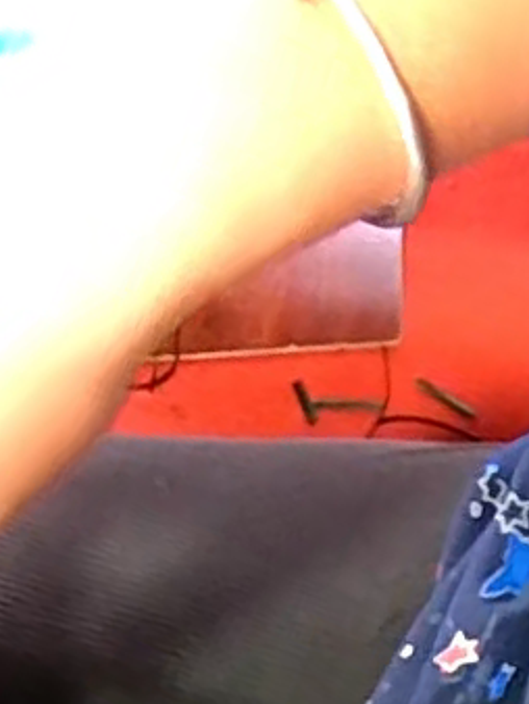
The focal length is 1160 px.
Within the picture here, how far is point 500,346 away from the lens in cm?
105.8

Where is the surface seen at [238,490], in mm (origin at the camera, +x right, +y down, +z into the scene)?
(-9, 51, 436)

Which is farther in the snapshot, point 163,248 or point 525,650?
point 525,650

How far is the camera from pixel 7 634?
42.1cm

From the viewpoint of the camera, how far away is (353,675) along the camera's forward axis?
1.306ft

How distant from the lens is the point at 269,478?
444mm

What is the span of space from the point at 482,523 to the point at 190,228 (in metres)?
0.243

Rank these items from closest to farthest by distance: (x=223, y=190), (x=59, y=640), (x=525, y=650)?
(x=223, y=190), (x=525, y=650), (x=59, y=640)

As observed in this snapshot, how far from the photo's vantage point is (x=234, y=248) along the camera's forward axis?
0.202 meters

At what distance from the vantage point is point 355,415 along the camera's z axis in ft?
3.441

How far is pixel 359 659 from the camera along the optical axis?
0.397 m

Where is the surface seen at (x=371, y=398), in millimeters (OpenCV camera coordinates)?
(97, 42, 1051)

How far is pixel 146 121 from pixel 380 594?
242 millimetres

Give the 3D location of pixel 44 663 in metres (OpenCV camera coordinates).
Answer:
(-0.077, 0.109, 0.423)

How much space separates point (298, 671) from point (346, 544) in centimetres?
4.5

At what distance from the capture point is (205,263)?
0.661ft

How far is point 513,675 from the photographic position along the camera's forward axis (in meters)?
0.373

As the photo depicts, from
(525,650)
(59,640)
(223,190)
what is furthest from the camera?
(59,640)

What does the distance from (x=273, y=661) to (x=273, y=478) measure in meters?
0.072

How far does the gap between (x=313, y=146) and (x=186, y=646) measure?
0.819 ft

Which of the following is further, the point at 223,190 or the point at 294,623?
the point at 294,623

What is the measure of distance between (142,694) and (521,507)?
5.73 inches

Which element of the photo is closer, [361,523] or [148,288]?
[148,288]
